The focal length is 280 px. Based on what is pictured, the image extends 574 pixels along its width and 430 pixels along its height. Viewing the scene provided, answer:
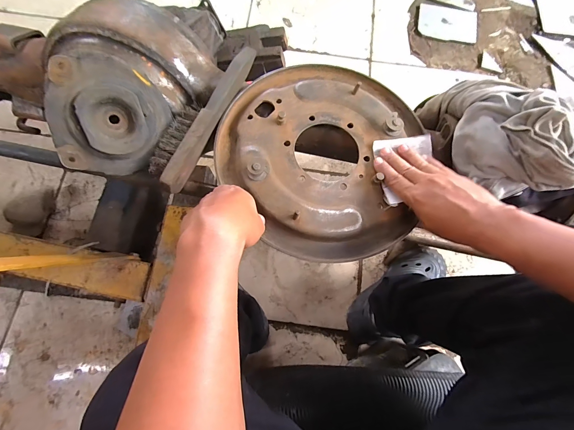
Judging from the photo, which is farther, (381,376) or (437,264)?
(437,264)

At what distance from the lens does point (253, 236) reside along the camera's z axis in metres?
0.273

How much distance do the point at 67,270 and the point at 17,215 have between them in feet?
0.970

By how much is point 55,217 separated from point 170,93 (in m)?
0.553

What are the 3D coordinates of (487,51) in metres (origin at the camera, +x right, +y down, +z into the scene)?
(0.639, -0.520, 0.899)

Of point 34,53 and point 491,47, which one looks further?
point 491,47

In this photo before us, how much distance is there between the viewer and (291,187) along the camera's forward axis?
37.4 centimetres

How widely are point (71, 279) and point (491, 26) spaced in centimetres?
134.4

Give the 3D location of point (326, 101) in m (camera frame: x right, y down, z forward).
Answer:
(0.059, -0.168, 0.420)

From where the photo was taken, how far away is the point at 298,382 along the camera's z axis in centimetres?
45.3

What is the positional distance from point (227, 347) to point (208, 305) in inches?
1.35

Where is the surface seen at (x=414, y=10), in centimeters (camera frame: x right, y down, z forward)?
(42.3, -68.2, 93.8)

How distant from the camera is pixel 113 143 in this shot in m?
0.347

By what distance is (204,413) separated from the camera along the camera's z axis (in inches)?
7.13

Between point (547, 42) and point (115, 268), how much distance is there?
54.08 inches

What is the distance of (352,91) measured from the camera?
16.67 inches

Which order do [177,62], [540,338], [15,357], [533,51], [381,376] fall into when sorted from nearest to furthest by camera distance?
1. [540,338]
2. [177,62]
3. [381,376]
4. [15,357]
5. [533,51]

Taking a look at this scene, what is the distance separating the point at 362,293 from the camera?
2.221 feet

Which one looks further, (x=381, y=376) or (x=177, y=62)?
(x=381, y=376)

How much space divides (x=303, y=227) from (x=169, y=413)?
23.2 cm

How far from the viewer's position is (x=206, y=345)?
20.1 cm

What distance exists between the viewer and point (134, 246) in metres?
0.613

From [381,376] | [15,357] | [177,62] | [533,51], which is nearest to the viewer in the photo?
[177,62]
